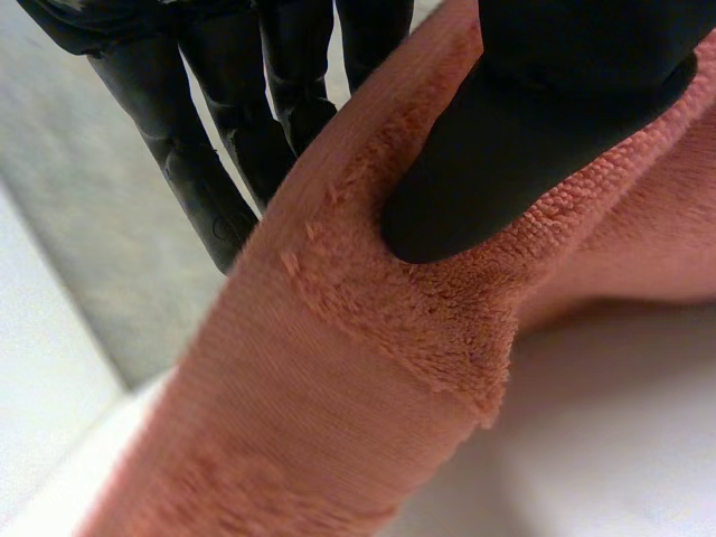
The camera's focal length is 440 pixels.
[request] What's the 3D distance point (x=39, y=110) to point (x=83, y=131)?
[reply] ~58 millimetres
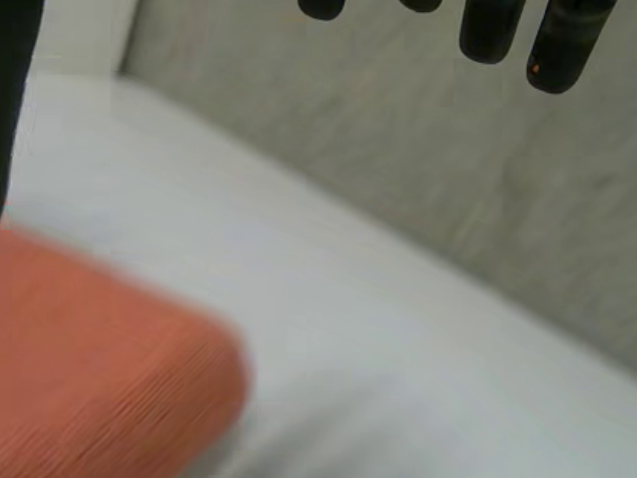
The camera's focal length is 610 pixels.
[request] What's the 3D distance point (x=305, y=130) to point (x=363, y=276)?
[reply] ~257 millimetres
